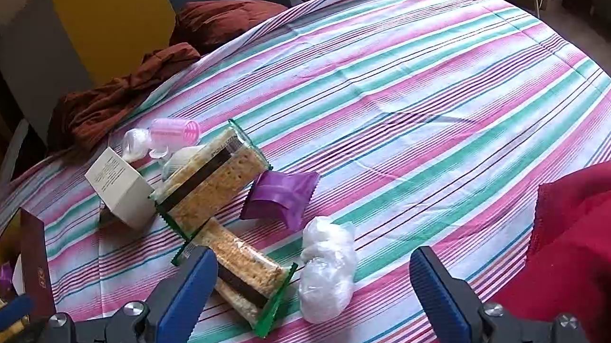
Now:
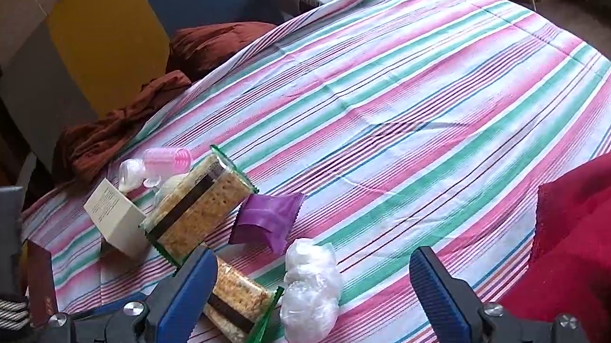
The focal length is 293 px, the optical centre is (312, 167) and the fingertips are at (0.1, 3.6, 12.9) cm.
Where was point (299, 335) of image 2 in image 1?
[317, 310]
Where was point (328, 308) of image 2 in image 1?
[345, 284]
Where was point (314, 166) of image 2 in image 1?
[327, 147]
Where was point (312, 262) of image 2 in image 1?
[331, 239]
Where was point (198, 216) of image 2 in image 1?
[213, 190]
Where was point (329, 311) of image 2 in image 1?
[345, 288]
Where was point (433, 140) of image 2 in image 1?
[442, 133]
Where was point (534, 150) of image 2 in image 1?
[535, 152]
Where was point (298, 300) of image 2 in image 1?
[318, 275]
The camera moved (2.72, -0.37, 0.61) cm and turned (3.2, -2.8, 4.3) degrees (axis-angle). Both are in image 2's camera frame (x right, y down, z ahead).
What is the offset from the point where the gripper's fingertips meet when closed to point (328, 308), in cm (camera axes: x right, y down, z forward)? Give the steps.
Match in image 1: (345, 284)
Lens distortion: large, but it has little effect on this depth
Without the rotation = (345, 284) rotated by (-3.2, 2.8, -4.3) degrees = (370, 301)
Shift in x = 370 - 328 = 42 px
Pixels from centre = 370 - 312 = 58 px
Depth = (focal length * move right - pixels from centre * move ahead) / shift = (293 * 2.72 - 58 * 0.61) / 42 = (796.96 - 35.38) / 42 = 761.58 / 42 = 18.1 cm
Right of the camera ≈ 1.1 cm
Down from the camera ≈ 9.5 cm
From the fingertips = (right, down, depth) - fingertips = (1.1, 9.5, 18.1) - (0.1, 3.6, 12.9) = (1.0, 5.9, 5.2) cm
If I closed now, would that point be between the fingertips? no
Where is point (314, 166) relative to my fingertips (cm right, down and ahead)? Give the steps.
Match in image 1: (327, 147)
Lens distortion: small
Without the rotation = (327, 147) rotated by (-3.2, 2.8, -4.3) degrees = (340, 162)
Shift in x = 340 - 314 = 26 px
Pixels from centre = 340 - 312 = 28 px
Depth = (focal length * move right - pixels from centre * move ahead) / shift = (293 * 2.72 - 28 * 0.61) / 26 = (796.96 - 17.08) / 26 = 779.88 / 26 = 30.0 cm
Right of the camera = (x - centre x) * depth / focal length = (314 - 312) * 30.0 / 293 = 0.2 cm
Down from the camera = (y - centre y) * depth / focal length = (166 - 167) * 30.0 / 293 = -0.1 cm
From the fingertips = (right, down, depth) - fingertips = (0.2, -0.1, 30.0) - (0.1, 3.6, 12.9) = (0.1, -3.7, 17.1) cm
If I closed now, would that point be between the fingertips? no
